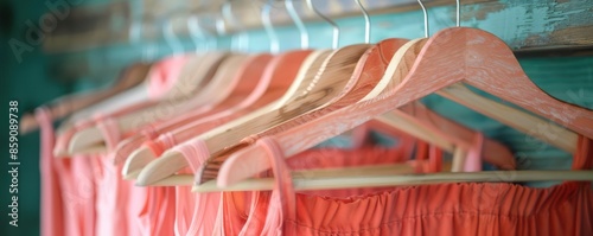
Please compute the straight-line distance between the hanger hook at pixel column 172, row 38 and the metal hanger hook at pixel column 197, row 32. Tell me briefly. Estimated: 0.12 m.
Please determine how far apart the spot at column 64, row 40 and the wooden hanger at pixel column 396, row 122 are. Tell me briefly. Just about 1.03 m.
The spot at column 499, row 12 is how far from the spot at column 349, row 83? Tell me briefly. About 0.19 m.
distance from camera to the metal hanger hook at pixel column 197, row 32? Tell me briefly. 1.76 m or so.
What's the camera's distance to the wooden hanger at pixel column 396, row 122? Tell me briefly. About 1.36 m.
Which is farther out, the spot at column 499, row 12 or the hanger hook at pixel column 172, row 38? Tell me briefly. The hanger hook at pixel column 172, row 38 sits farther back.
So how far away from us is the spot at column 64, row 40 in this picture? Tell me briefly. It's 2.21 m away.
